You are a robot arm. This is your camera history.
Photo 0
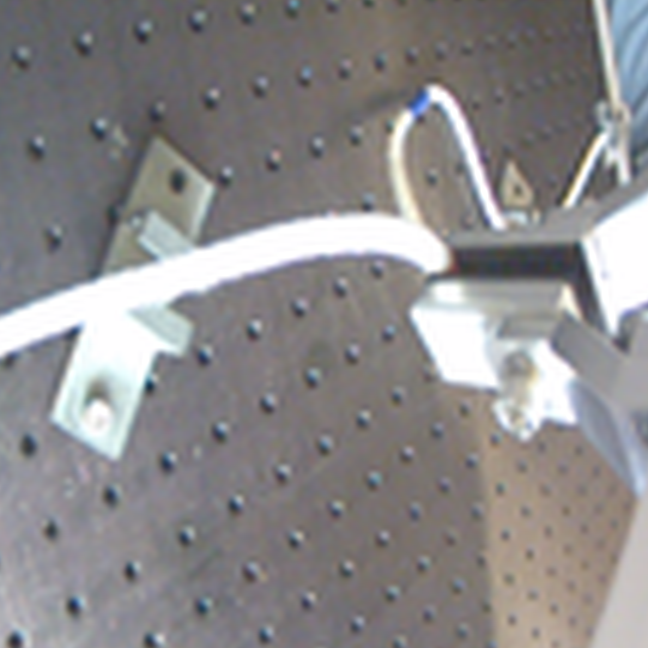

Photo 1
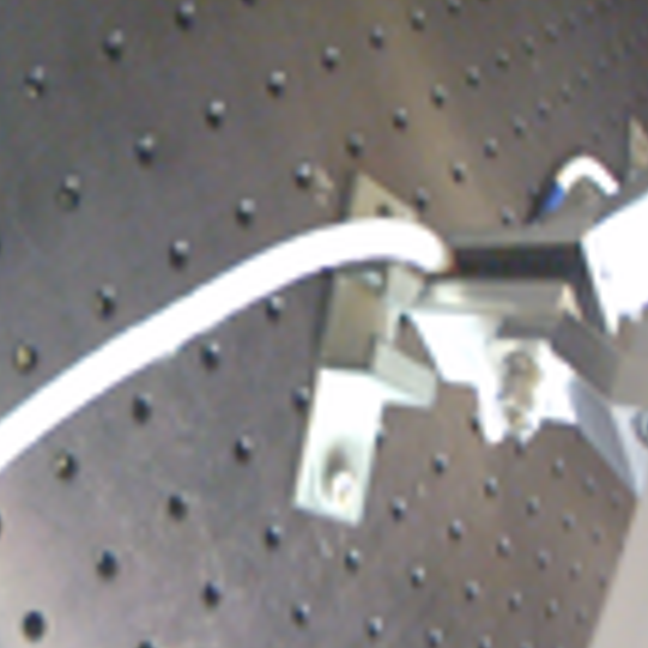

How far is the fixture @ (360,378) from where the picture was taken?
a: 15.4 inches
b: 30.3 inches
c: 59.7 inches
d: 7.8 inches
d: 7.8 inches
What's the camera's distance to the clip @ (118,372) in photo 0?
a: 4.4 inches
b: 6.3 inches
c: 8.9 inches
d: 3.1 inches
c: 8.9 inches
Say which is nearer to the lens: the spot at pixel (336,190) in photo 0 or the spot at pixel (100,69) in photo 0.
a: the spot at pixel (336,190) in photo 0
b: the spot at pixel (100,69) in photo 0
b: the spot at pixel (100,69) in photo 0
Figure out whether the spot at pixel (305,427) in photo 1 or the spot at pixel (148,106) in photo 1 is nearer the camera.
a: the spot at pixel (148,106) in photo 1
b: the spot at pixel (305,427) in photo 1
a: the spot at pixel (148,106) in photo 1
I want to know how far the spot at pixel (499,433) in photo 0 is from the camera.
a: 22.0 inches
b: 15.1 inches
b: 15.1 inches
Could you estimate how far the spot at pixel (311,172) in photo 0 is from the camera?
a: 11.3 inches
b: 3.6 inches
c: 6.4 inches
a: 11.3 inches
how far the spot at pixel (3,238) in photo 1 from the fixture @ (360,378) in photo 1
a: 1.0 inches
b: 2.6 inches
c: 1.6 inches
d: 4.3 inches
d: 4.3 inches
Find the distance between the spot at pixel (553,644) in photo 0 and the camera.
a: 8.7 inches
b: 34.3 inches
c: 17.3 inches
c: 17.3 inches
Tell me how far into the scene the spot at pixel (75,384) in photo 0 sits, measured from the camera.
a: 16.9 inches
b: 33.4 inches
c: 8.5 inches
c: 8.5 inches
